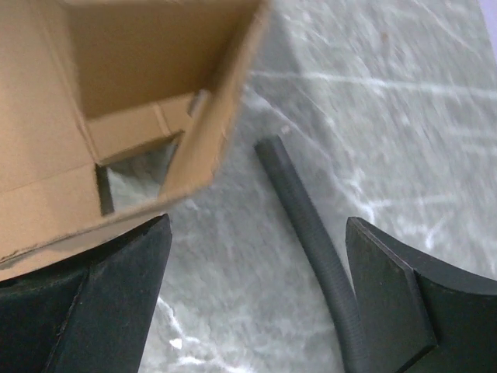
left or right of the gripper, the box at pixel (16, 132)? Left
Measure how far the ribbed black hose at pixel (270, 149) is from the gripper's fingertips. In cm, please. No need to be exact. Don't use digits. Thirteen centimetres
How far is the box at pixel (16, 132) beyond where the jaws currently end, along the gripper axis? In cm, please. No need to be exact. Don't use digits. Ten centimetres
